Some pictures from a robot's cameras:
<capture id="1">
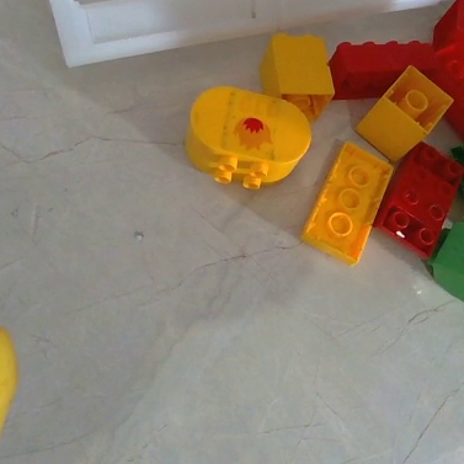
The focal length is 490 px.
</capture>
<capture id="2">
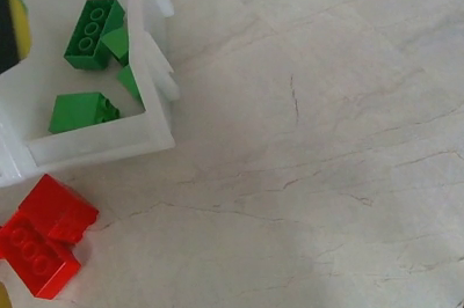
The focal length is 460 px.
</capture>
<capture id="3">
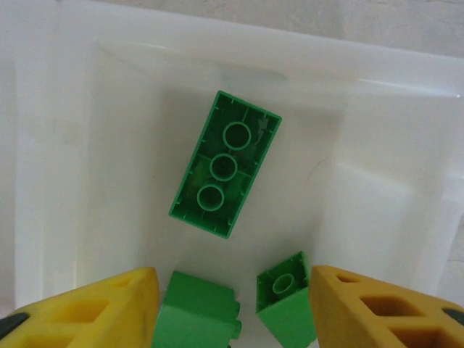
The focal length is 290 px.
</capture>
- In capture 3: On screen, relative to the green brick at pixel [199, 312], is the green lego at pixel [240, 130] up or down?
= up
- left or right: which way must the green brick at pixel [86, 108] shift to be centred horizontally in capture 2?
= right
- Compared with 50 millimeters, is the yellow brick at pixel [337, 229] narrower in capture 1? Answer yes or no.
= yes
